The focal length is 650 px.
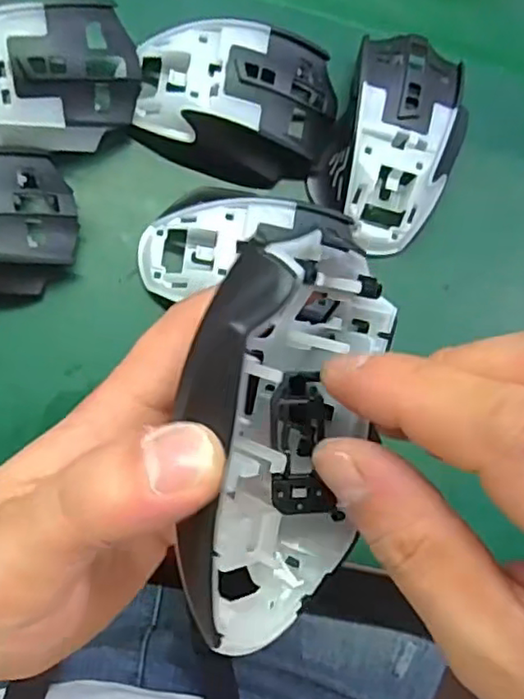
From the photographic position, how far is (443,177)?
1.199 feet

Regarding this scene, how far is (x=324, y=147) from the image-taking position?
37.2cm

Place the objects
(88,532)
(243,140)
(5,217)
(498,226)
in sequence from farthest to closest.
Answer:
(498,226)
(243,140)
(5,217)
(88,532)

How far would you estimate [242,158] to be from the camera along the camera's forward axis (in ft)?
1.178

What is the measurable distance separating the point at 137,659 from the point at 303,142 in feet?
1.028

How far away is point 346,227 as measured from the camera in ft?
1.197

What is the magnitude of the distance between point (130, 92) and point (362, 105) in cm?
12.0

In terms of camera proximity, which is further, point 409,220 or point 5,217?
point 409,220

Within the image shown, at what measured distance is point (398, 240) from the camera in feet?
1.220

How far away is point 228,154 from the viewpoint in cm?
35.6

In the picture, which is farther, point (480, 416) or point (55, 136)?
point (55, 136)

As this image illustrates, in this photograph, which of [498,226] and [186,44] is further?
[498,226]

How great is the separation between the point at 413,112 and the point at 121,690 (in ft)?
1.160

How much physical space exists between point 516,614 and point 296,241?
4.18 inches

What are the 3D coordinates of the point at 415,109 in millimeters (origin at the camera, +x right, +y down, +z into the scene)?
(78, -122, 351)

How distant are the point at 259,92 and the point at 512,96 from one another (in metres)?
0.152

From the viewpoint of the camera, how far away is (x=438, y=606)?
16.2 centimetres

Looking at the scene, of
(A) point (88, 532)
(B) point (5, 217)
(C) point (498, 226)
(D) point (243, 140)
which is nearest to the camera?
(A) point (88, 532)

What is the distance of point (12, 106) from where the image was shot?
1.032 ft

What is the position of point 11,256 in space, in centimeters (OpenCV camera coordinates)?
(-12.4, -4.6, 31.9)

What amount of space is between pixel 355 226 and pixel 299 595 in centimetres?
22.4

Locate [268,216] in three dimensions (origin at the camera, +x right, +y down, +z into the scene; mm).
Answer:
(3, -67, 338)

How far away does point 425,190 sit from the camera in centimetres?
36.2
